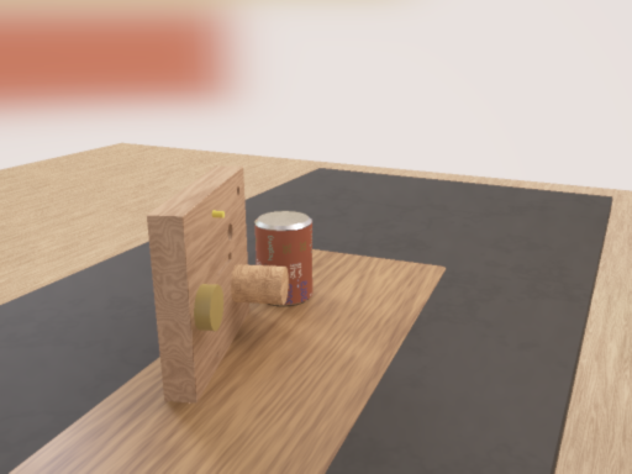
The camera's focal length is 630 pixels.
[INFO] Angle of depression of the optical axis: 18°
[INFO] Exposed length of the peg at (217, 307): 1.6 centimeters
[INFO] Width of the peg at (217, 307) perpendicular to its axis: 4.5 centimeters
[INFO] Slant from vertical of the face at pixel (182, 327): 0°
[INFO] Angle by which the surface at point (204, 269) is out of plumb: 0°
